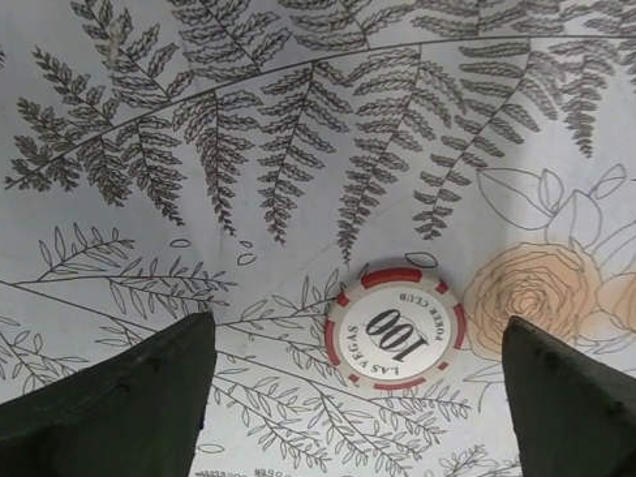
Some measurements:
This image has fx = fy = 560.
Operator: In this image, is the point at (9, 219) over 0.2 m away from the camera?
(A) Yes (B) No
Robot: B
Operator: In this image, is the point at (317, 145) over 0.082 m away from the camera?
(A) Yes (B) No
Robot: A
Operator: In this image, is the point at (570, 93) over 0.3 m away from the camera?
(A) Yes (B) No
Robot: B
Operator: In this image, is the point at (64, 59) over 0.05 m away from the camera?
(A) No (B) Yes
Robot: B
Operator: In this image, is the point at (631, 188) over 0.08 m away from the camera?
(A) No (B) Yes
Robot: B
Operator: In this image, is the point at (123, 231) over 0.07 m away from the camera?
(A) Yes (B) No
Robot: A
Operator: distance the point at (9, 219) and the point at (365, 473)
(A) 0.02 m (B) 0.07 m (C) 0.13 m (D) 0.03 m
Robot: C
